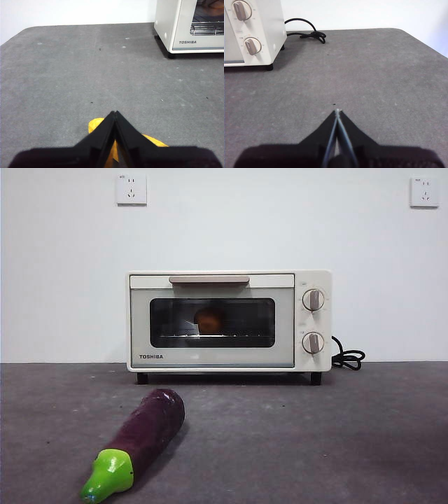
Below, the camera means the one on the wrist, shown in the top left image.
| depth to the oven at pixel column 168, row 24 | 401 millimetres |
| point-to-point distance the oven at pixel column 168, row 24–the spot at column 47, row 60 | 329 millimetres |
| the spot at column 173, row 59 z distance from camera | 416 millimetres |
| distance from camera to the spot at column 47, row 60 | 432 millimetres |
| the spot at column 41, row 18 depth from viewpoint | 670 millimetres |
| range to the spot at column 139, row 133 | 92 millimetres |
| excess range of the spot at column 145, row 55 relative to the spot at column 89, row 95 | 132 millimetres |
